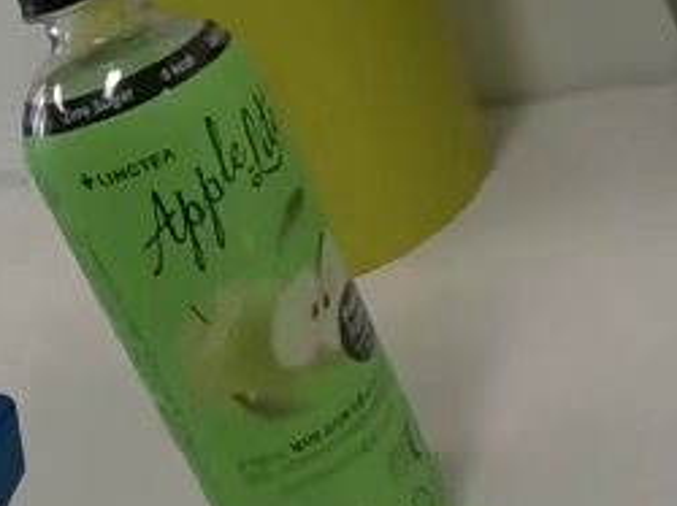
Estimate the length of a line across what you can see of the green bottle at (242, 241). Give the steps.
Actual size ≈ 5.9 cm
Endpoints: (108, 309), (318, 204)
Size in the image = √((318 − 108)² + (309 − 204)²) = 235 px
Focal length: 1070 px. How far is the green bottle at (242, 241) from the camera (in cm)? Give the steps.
Depth = focal length × actual size / size in the image = 1070 × 5.9 / 235 = 26.9 cm
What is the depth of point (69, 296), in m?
0.574
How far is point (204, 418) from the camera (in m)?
0.271
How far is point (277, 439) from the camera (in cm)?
27.4
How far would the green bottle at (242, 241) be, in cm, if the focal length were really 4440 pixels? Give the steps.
Depth = focal length × actual size / size in the image = 4440 × 5.9 / 235 = 111.5 cm
